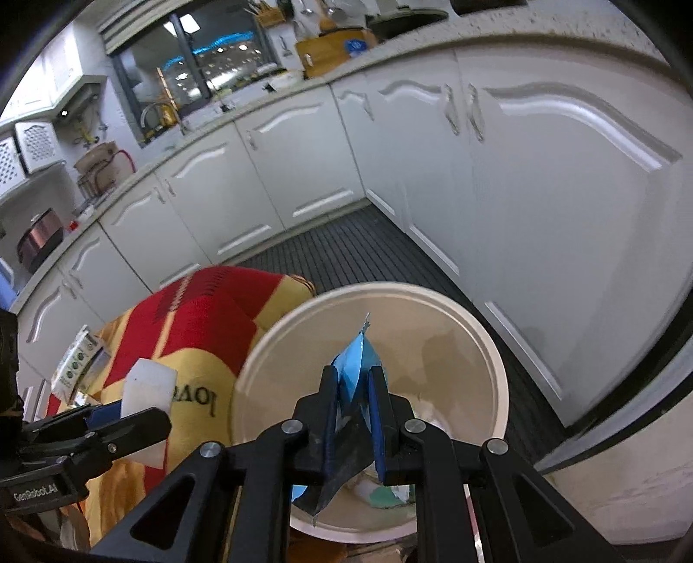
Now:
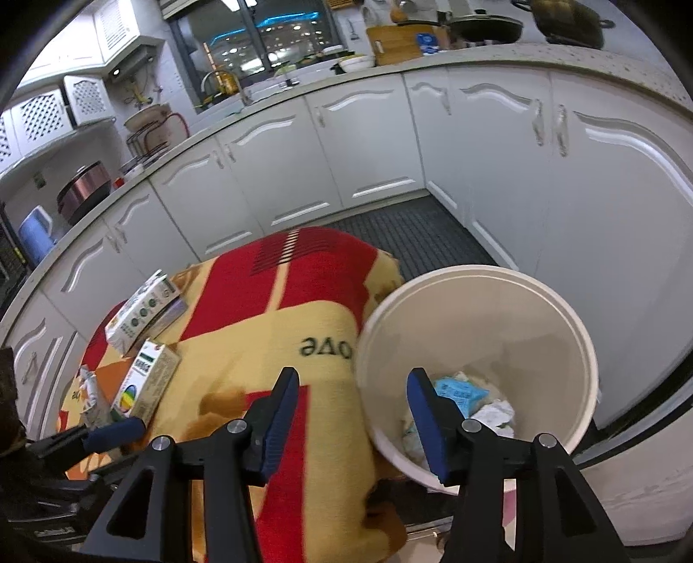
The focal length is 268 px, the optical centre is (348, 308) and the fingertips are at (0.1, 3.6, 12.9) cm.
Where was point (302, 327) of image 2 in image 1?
[170, 375]
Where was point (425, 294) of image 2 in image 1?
[312, 322]
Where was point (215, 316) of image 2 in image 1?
[124, 365]
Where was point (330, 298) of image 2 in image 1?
[196, 344]
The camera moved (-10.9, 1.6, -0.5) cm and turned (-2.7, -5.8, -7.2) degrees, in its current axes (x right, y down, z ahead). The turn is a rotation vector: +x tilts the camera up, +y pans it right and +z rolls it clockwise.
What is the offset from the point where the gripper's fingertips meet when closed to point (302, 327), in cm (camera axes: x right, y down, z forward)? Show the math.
In image 1: (170, 375)
Lens distortion: too large to triangulate
Estimated depth ≈ 22.5 cm
Right of the camera = (x - centre x) * depth / focal length = (302 - 348) * 22.5 / 268 = -3.9 cm
Down from the camera = (y - centre y) * depth / focal length = (327 - 308) * 22.5 / 268 = 1.6 cm
Offset = (right, down, depth) - fingertips = (-3.9, 1.6, 22.5) - (0.1, 3.6, 12.9) = (-4.0, -2.0, 9.6) cm
Between the fingers? no
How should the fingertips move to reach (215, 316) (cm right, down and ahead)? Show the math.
In image 1: (124, 365)
Lens distortion: too large to triangulate
Estimated depth ≈ 27.2 cm
Right of the camera ≈ -14.8 cm
Down from the camera ≈ 1.0 cm
Offset = (right, down, depth) - fingertips = (-14.8, 1.0, 27.2) - (0.1, 3.6, 12.9) = (-14.9, -2.6, 14.3) cm
Between the fingers? no
